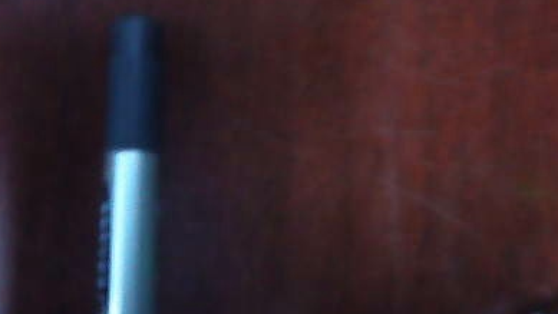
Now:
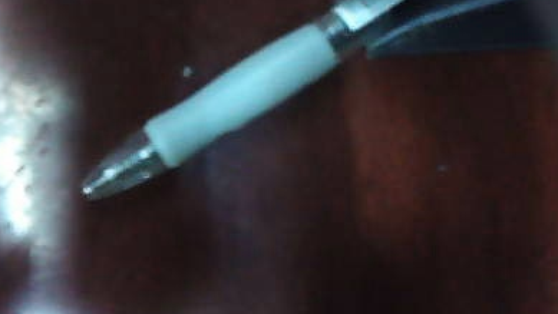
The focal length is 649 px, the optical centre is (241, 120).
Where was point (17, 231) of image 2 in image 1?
out of view
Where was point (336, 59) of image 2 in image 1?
moved
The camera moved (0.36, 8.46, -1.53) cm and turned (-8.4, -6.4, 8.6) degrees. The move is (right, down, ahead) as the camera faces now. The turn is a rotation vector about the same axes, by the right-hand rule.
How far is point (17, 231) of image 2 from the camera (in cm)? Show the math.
Match in image 1: out of view, so can't triangulate
Depth: about 13.2 cm
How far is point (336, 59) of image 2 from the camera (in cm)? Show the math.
Match in image 1: it moved, so can't triangulate
Depth: about 13.1 cm
